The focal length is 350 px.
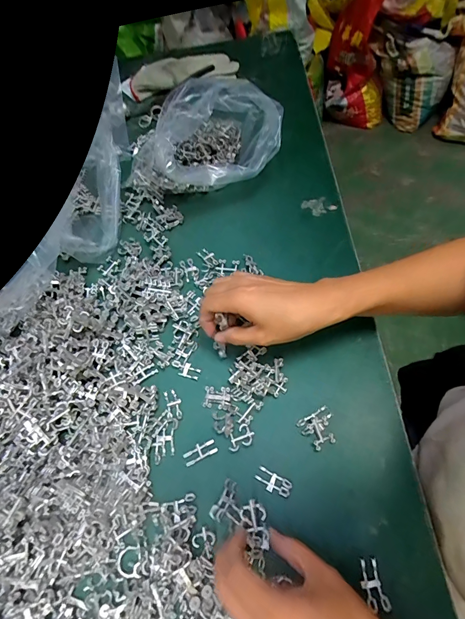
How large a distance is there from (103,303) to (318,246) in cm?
28.0

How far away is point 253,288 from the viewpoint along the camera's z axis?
1.007 feet

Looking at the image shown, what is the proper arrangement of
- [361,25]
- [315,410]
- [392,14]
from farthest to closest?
[361,25], [392,14], [315,410]

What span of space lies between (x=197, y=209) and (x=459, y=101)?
1.626 metres

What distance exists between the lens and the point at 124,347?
1.259 ft

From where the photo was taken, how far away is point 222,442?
0.339m

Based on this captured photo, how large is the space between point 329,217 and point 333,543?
0.363 meters

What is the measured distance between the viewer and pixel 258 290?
306 mm

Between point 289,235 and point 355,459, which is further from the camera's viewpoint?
point 289,235

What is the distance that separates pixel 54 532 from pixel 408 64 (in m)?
1.870

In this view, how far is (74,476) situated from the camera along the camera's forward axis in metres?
0.319

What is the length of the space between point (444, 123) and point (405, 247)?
0.669 metres

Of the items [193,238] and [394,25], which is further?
[394,25]

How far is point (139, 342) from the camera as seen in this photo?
1.300ft

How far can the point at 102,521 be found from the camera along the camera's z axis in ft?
1.015

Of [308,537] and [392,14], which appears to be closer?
[308,537]

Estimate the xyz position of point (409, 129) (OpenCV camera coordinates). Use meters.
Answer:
(0.840, -0.853, 1.652)

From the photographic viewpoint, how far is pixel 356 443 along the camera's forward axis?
32.8 centimetres

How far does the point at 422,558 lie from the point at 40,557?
0.313 m

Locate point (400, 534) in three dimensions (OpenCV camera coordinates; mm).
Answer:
(141, 190, 294)

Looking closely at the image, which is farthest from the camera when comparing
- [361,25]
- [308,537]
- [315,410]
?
[361,25]

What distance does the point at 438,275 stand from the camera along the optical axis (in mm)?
324

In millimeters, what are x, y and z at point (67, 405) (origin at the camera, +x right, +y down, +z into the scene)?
(-163, 95, 345)
